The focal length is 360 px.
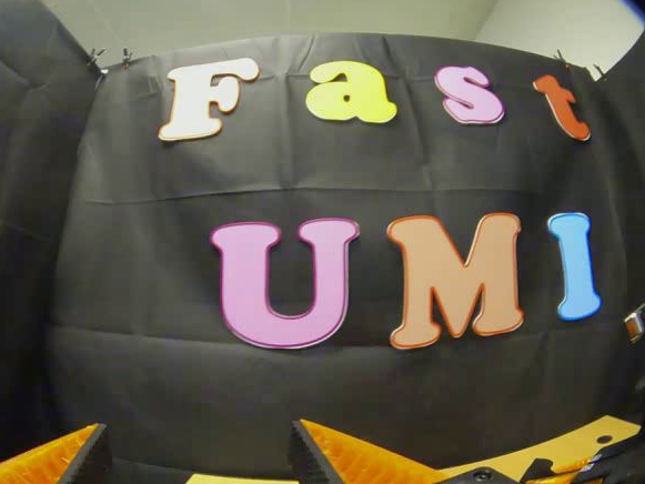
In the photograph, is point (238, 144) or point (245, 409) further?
point (238, 144)

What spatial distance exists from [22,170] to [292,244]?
622 millimetres

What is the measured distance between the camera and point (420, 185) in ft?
2.53

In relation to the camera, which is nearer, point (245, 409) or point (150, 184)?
point (245, 409)

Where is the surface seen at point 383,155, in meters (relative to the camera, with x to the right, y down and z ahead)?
(0.152, -0.222, 0.796)

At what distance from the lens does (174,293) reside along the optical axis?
0.69 metres

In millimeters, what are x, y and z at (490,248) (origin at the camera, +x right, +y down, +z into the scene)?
(378, 10, 717)

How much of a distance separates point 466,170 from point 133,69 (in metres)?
1.06

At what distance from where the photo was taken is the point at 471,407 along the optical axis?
641 mm

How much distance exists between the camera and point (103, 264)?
0.71m

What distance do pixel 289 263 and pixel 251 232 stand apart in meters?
0.11

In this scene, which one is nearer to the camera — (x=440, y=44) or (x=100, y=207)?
(x=100, y=207)

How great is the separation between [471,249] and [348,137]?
0.40 m

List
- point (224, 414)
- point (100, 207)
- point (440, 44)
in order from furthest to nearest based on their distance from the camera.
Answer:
1. point (440, 44)
2. point (100, 207)
3. point (224, 414)

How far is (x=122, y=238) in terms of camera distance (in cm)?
73.4

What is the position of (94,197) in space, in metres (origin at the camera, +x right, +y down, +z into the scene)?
(-0.585, -0.144, 0.773)

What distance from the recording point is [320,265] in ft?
2.34

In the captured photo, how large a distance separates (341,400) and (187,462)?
0.36m

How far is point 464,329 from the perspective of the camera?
0.68m

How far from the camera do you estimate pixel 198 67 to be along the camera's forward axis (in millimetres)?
911

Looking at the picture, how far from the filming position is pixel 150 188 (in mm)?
778

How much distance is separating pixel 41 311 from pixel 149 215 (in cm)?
37.3

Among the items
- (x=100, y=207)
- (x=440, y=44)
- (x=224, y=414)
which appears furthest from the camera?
(x=440, y=44)
